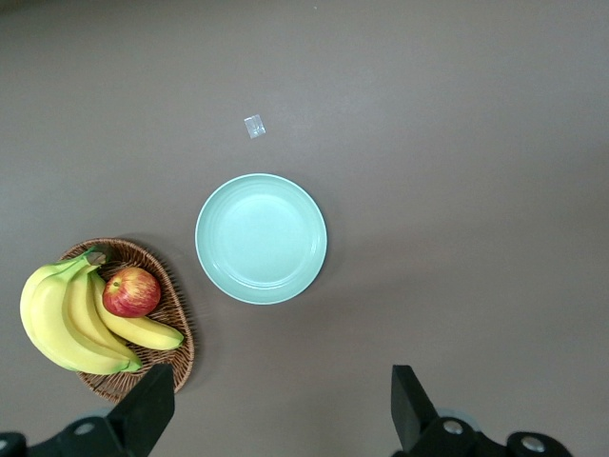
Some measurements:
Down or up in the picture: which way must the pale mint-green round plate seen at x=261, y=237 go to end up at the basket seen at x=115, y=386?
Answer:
Down.
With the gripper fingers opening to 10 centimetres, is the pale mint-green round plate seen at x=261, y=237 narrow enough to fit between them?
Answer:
No.
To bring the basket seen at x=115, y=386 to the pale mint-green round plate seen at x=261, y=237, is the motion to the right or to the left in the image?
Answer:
Right.
